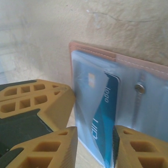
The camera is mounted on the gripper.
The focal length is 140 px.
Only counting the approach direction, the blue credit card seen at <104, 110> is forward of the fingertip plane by 19 millimetres.
